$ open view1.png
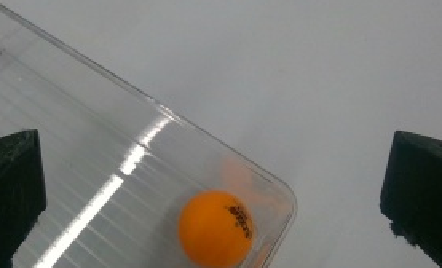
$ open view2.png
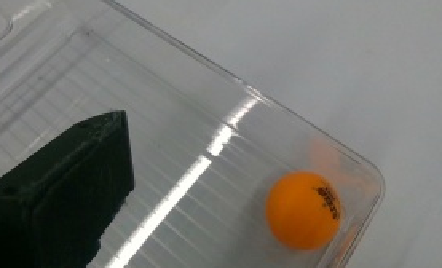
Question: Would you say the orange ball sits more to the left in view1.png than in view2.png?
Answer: yes

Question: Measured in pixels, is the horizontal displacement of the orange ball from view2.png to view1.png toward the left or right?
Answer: left

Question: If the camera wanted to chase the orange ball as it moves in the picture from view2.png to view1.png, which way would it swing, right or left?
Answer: left

